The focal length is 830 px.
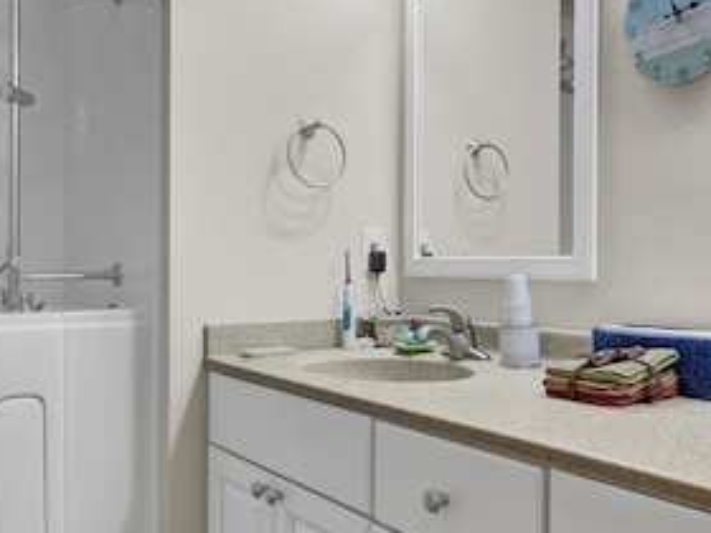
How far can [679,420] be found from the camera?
3.74ft

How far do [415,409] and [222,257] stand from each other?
861 millimetres

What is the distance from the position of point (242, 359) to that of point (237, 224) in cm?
32

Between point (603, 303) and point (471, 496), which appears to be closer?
point (471, 496)

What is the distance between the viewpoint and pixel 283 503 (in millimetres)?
1583

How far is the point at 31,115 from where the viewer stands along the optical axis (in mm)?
2754

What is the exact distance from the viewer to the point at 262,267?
2.01 meters

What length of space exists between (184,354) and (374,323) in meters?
0.50

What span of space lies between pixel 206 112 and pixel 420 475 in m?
1.06

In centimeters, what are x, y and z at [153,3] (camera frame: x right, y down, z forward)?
(-47, -62, 197)

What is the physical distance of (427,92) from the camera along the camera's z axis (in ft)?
7.02

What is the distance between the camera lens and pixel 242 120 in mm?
1971

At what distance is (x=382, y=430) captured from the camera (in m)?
1.31

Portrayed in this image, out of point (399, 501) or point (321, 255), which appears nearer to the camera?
point (399, 501)

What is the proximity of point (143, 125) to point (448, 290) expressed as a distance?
33.5 inches

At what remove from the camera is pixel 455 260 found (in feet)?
6.75

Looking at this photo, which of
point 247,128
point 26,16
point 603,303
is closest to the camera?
point 603,303

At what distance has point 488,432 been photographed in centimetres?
107

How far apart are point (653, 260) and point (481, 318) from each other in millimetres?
537

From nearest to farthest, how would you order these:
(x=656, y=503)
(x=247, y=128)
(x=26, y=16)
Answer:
(x=656, y=503)
(x=247, y=128)
(x=26, y=16)

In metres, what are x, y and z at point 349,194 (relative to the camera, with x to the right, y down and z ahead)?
(-0.01, -0.19, 2.15)

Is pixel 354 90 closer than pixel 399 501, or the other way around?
pixel 399 501

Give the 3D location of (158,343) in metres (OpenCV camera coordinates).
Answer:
(-0.44, 0.17, 1.91)
